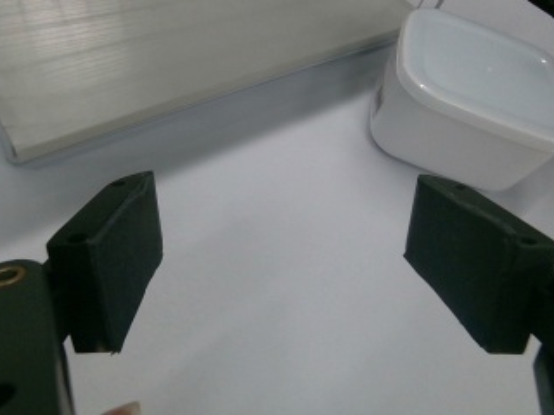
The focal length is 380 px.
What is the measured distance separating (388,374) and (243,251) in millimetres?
100

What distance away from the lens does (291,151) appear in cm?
26.6

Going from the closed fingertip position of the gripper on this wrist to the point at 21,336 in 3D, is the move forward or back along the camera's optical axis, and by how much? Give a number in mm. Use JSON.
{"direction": "back", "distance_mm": 52}

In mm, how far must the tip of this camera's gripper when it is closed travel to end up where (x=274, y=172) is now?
145

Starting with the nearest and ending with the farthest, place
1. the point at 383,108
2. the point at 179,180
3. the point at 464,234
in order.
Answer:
the point at 464,234 < the point at 179,180 < the point at 383,108

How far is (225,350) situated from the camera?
0.182 metres

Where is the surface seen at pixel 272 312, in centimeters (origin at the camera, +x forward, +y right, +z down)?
(19.9, -0.2, 5.5)

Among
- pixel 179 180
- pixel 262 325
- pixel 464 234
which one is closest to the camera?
pixel 464 234

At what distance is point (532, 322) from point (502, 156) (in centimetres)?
20.5

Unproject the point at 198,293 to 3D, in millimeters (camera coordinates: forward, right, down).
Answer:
(194, -41, 45)

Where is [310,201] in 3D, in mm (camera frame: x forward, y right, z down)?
(246, 22, -4)

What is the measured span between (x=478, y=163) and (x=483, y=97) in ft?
0.151

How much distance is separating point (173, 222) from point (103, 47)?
141mm

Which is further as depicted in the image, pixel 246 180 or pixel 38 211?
pixel 246 180

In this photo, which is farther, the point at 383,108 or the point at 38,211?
the point at 383,108

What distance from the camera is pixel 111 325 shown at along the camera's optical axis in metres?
0.077

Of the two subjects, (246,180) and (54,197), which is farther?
(246,180)

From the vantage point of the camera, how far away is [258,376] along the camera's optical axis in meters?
0.180

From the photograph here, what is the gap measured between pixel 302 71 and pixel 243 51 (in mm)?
56

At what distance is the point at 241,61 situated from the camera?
0.924 feet

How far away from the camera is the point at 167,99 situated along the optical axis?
9.59 inches

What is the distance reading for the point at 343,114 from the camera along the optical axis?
30.1 centimetres

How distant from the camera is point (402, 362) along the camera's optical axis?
0.202 meters

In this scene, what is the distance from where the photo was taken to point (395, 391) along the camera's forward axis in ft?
0.634

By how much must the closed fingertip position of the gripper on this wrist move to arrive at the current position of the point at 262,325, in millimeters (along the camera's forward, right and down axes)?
(86, -7, 66)

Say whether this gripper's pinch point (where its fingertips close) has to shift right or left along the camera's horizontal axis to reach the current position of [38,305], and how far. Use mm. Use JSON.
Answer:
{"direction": "left", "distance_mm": 40}

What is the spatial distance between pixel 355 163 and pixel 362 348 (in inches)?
5.13
